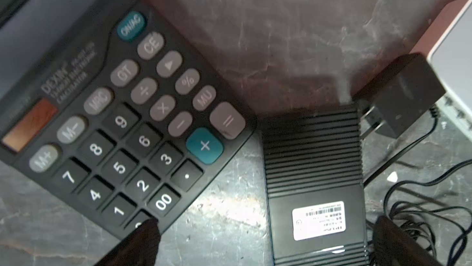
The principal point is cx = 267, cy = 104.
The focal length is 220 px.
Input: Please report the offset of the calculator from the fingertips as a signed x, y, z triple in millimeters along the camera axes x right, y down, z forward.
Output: (-99, -53, 32)
